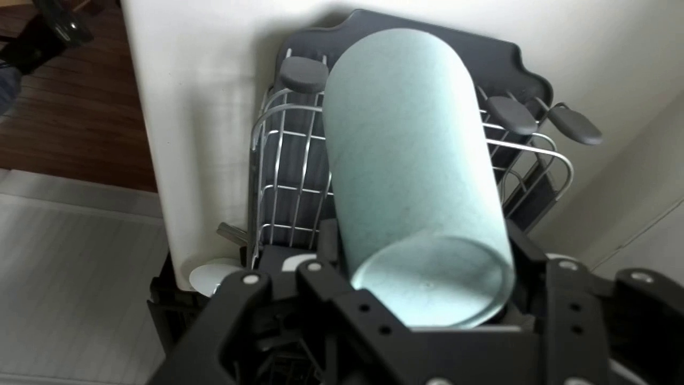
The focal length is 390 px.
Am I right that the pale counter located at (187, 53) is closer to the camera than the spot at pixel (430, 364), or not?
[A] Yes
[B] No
[B]
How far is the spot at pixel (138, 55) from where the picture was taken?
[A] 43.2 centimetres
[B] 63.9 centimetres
[A]
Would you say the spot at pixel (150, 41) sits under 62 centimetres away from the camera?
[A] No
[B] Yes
[B]
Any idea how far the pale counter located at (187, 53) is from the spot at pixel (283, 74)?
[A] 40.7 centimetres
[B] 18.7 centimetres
[B]
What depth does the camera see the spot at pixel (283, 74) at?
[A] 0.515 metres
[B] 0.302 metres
[B]
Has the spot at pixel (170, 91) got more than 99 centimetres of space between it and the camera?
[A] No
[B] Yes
[A]
